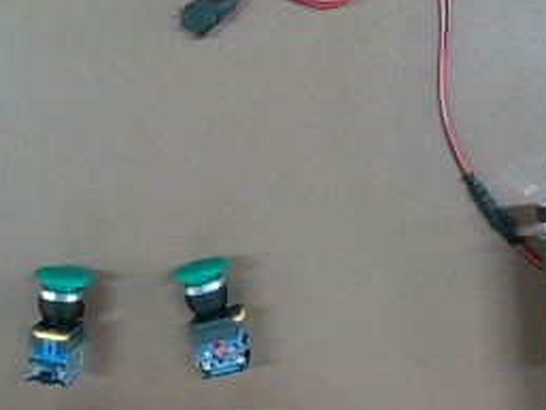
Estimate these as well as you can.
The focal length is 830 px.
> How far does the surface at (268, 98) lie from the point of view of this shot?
Maybe 569 millimeters.
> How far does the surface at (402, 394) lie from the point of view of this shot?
Maybe 585 millimeters.
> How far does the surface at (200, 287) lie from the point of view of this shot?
Maybe 558 millimeters.
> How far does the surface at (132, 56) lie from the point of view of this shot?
Maybe 572 millimeters.
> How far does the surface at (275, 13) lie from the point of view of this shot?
Maybe 562 millimeters.
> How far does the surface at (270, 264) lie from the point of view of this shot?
Maybe 583 millimeters.
